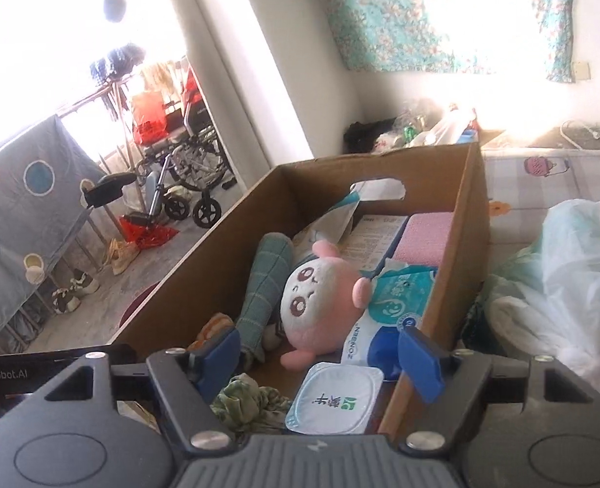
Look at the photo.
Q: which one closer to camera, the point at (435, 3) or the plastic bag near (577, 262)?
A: plastic bag near (577, 262)
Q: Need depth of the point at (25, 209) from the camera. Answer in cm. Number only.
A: 181.0
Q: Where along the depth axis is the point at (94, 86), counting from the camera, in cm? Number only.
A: 208.9
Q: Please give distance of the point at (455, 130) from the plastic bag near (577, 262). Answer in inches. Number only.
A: 61.2
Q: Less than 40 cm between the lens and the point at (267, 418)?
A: yes
